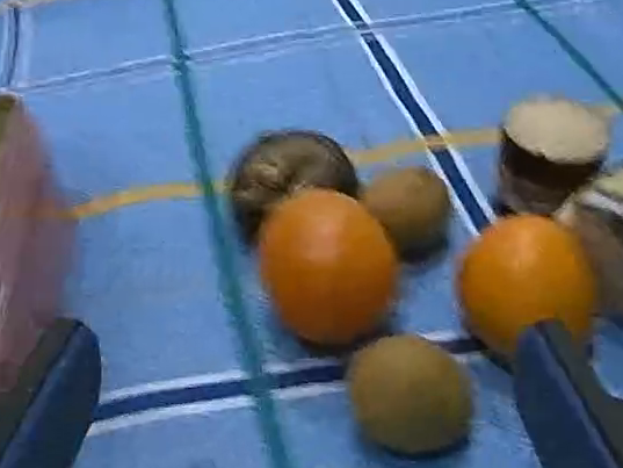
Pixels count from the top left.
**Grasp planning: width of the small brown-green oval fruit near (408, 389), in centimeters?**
2.6 cm

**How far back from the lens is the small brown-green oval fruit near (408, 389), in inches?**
5.8 in

